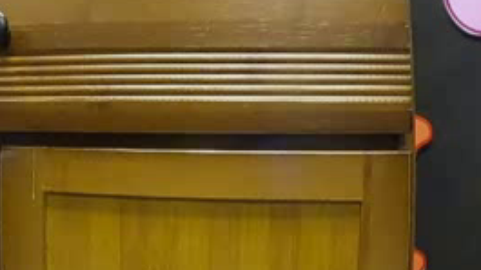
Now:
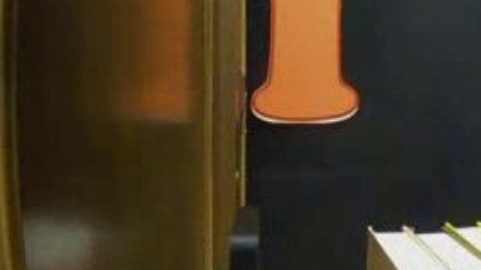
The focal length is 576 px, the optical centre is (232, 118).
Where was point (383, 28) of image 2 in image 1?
[451, 194]
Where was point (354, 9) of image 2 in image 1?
[426, 178]
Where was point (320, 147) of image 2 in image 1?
out of view
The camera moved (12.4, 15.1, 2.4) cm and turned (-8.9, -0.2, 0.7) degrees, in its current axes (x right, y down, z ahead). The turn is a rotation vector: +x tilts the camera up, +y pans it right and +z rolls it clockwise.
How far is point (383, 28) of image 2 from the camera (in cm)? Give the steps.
Same point in image 1: (451, 194)
Lens distortion: too large to triangulate
Depth by eye ≈ 83.0 cm
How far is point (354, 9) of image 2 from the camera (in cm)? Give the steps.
Same point in image 1: (426, 178)
Lens distortion: too large to triangulate
Depth by eye ≈ 82.7 cm
